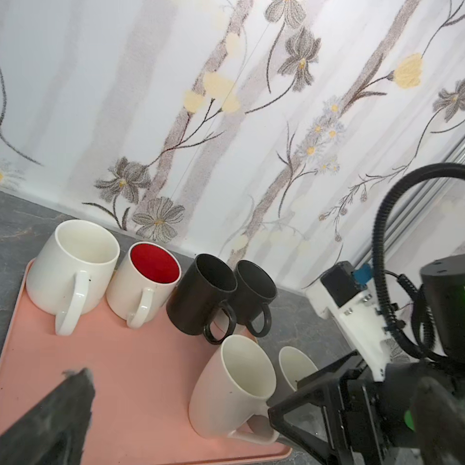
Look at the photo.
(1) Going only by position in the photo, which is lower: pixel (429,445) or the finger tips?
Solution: Pixel (429,445) is lower in the photo.
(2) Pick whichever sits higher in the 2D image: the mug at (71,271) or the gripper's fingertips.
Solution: In the 2D image, the mug at (71,271) appears higher than the gripper's fingertips.
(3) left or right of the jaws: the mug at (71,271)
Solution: Left.
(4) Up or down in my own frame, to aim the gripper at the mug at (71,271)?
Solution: In the tool frame, the vertical direction toward the mug at (71,271) is down.
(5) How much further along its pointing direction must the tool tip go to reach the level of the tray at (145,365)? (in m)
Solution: Estimated 0.234 meters.
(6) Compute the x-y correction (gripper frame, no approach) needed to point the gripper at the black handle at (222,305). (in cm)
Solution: Move 3.9 centimeters to the left and 26.3 centimeters down.
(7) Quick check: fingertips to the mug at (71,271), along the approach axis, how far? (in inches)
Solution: Approx. 9.7 inches.
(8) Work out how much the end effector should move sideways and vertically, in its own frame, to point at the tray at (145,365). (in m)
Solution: The sideways and vertical offset from the gripper's axis to the tray at (145,365) is 0.136 meters to the left and 0.279 meters down.
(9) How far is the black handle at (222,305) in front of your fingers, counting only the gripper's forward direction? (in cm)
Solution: Estimated 32.2 centimeters.
